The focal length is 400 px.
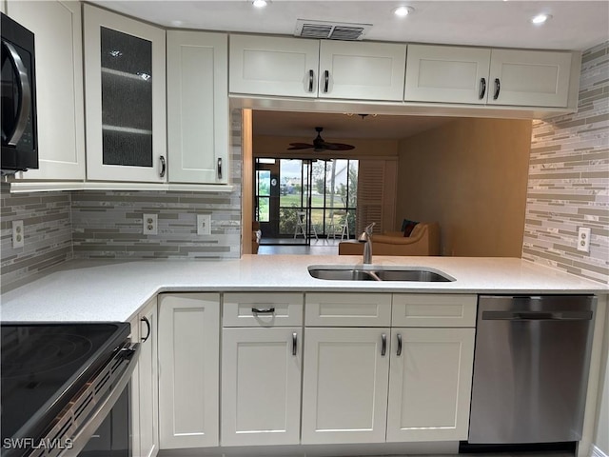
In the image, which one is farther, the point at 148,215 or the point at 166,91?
the point at 148,215

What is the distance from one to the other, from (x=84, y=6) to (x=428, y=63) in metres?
1.61

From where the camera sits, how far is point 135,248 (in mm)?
2352

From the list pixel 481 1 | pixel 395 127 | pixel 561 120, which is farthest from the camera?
pixel 395 127

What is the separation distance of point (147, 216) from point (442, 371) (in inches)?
70.7

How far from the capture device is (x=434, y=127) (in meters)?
6.38

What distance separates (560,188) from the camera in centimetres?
228

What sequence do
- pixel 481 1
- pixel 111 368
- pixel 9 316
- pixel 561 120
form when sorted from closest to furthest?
pixel 111 368, pixel 9 316, pixel 481 1, pixel 561 120

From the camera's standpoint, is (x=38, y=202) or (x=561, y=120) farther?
(x=561, y=120)

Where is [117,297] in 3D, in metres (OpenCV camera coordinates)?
(-0.74, 0.27, 1.60)

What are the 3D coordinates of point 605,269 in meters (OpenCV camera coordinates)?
(1.49, 0.20, 1.99)

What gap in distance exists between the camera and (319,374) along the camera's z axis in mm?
1927

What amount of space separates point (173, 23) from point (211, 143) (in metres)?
0.57

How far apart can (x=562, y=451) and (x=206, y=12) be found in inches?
111

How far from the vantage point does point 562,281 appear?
2.06 m

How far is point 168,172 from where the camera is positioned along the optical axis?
2020 mm

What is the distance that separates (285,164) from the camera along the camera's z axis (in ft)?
28.6

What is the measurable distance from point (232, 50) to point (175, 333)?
4.55 feet

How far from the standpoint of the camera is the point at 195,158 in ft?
6.67

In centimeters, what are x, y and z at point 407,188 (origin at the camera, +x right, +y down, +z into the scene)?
(199, -76, 776)

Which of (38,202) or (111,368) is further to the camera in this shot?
(38,202)

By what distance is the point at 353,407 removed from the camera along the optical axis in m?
1.96

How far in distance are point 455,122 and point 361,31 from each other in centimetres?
400
